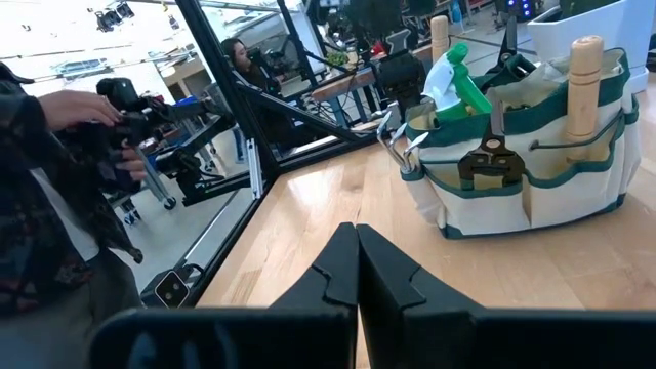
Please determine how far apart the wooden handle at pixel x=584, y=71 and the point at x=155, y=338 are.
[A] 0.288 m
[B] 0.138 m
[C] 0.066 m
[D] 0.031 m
A
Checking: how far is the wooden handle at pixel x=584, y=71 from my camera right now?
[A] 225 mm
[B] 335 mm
A
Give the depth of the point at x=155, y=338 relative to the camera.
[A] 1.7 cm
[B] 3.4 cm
B
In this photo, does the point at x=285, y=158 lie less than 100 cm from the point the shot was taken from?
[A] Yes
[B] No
A
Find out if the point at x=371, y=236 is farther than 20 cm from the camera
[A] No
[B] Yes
A
